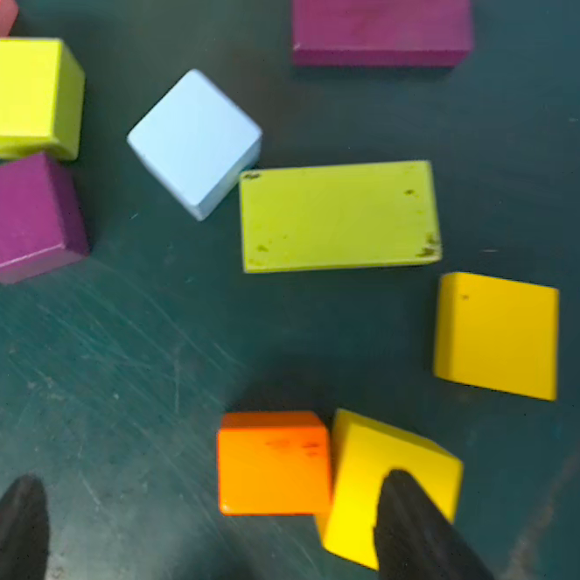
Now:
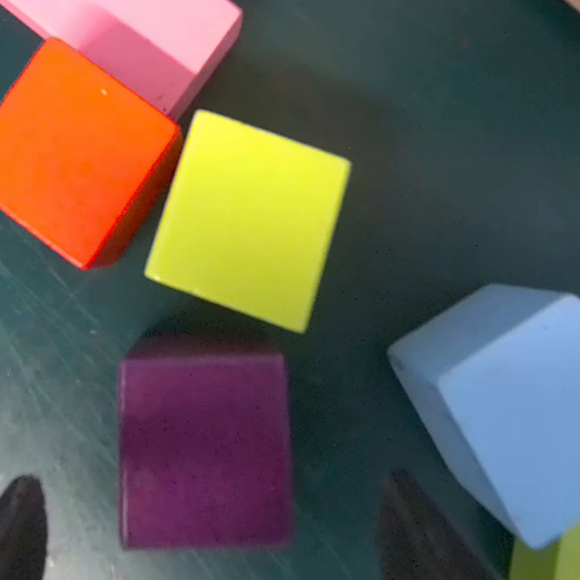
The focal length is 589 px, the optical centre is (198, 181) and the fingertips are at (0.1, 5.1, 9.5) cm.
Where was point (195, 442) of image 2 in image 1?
[3, 209]
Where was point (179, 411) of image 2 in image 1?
out of view
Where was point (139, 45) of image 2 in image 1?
out of view
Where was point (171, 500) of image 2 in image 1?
out of view
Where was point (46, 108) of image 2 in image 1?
out of view
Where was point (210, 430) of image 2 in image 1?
[10, 200]
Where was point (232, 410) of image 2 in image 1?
[19, 186]
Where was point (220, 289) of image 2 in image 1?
[0, 127]
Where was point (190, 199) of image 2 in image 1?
out of view
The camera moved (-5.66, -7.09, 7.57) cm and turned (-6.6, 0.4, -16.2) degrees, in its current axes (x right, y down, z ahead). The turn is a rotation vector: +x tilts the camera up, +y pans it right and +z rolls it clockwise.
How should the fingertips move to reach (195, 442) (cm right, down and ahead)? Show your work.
Match in image 1: (3, 209)
Lens distortion: small
Without the rotation = (3, 209) rotated by (6.6, -0.4, 16.2) degrees = (7, 85)
Disparity in y = 85 - 442 = -357 px
Pixels from centre = 85 - 181 = -96 px
Depth = (focal length · move down - pixels from centre · move ahead) / disparity = (589 · (-7.09) - (-96) · 7.57) / (-357) = (-4176.01 - (-726.72)) / (-357) = -3449.29 / (-357) = 9.7 cm
Right of the camera ≈ 0.0 cm
Down from the camera ≈ 4.0 cm
Offset = (right, down, depth) - fingertips = (0.0, 4.0, 9.7) - (0.1, 5.1, 9.5) = (-0.1, -1.1, 0.2) cm
Between the fingers? maybe
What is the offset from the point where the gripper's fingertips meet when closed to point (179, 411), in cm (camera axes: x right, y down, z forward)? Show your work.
Match in image 1: out of view, so can't triangulate
Depth by eye ≈ 10.2 cm
Right of the camera ≈ -0.3 cm
Down from the camera ≈ 3.7 cm
Offset = (right, down, depth) - fingertips = (-0.3, 3.7, 10.2) - (0.1, 5.1, 9.5) = (-0.4, -1.4, 0.7) cm
Between the fingers? maybe
